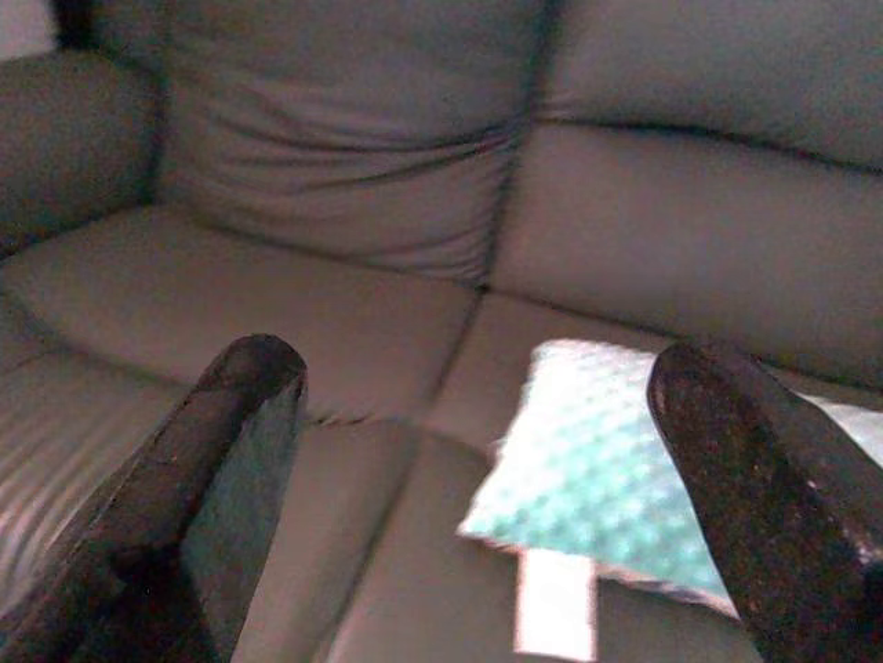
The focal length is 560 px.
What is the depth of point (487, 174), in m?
0.756
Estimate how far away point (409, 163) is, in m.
0.735
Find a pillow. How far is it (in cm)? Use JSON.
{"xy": [584, 482], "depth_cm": 39.6}
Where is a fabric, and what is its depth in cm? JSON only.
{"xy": [667, 234], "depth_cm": 68.3}
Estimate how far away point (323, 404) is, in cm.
56.0
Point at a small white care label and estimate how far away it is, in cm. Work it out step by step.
Location: (556, 620)
Edges: (518, 604), (596, 608)
Size in pixels = √((596 - 518)² + (608 - 604)²) = 78 px
Physical size ≈ 5.2 cm
Depth = focal length × physical size / size in pixels = 560 × 5.2 / 78 = 37.3 cm
